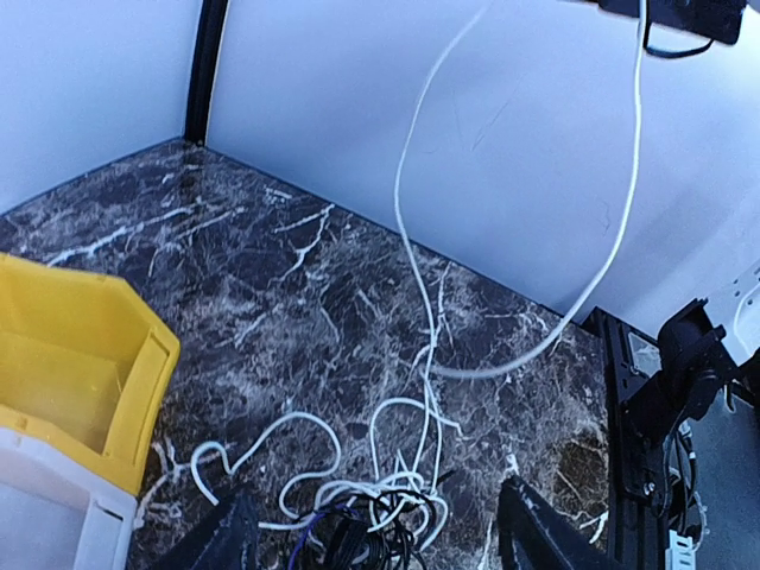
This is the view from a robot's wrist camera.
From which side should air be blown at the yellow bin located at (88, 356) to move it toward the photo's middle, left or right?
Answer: Left.
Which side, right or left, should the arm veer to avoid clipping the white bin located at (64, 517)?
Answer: Right.
